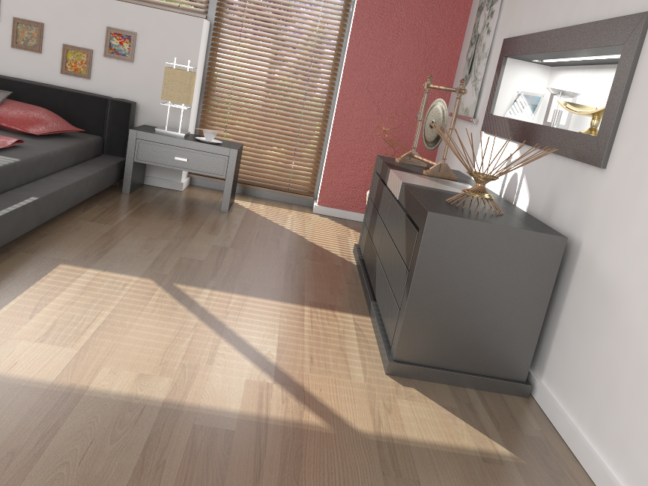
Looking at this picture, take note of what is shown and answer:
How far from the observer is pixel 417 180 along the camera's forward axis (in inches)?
119

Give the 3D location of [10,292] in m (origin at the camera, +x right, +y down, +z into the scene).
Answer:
(-1.15, 0.18, 2.45)

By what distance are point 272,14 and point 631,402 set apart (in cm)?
386

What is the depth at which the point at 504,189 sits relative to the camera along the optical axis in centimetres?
324

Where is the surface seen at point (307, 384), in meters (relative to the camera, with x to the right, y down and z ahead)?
(-0.05, 0.47, 2.18)

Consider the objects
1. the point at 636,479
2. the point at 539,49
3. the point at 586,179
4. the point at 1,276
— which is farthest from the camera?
the point at 539,49

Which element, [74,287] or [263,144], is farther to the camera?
[263,144]

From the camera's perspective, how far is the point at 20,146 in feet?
11.8

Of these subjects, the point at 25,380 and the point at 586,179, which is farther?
the point at 586,179

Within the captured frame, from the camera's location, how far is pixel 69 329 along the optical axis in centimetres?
224

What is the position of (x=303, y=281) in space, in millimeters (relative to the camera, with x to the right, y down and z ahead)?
(-103, 189, 3272)

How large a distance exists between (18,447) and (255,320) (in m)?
1.17

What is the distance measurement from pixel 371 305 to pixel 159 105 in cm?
253

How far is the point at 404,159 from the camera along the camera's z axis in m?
3.72

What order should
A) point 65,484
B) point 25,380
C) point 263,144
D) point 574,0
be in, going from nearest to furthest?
point 65,484 → point 25,380 → point 574,0 → point 263,144

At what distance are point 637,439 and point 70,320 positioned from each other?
1.82 m

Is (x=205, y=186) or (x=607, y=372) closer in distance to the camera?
(x=607, y=372)

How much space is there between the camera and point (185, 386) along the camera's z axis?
6.60 ft

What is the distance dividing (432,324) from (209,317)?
0.86 m

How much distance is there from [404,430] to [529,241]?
31.2 inches

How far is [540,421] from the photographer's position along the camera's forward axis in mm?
2243

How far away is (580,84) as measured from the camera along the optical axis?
319 centimetres

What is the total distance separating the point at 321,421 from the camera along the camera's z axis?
1.96m
